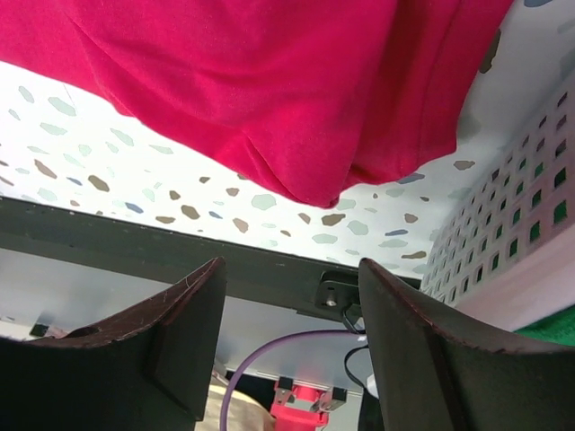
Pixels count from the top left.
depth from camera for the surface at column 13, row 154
252 millimetres.
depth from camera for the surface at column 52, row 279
461 millimetres.
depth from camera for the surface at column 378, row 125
165 millimetres.
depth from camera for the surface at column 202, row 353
108 millimetres.
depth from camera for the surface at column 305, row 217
254 millimetres.
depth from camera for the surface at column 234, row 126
171 millimetres.
